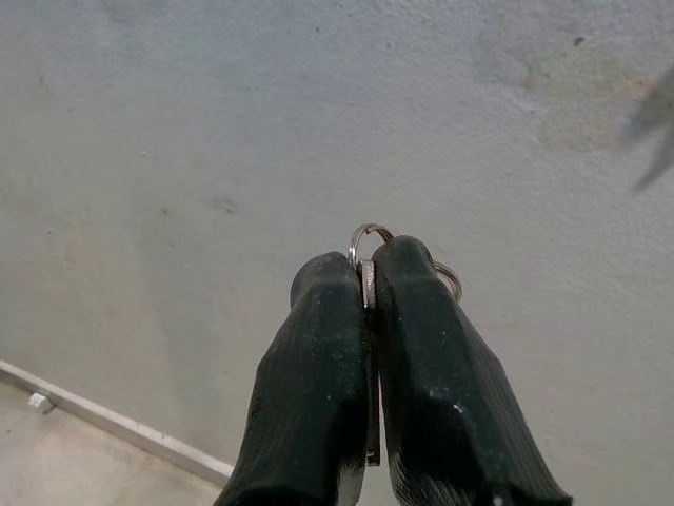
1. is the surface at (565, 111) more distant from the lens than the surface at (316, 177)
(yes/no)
no
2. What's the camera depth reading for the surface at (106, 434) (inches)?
33.9
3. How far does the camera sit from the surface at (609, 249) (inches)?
9.9
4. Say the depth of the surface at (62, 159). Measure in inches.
16.8
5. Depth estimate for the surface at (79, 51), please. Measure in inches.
13.3
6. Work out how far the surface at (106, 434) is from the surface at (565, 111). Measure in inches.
38.8
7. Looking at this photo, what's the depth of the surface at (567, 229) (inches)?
10.1
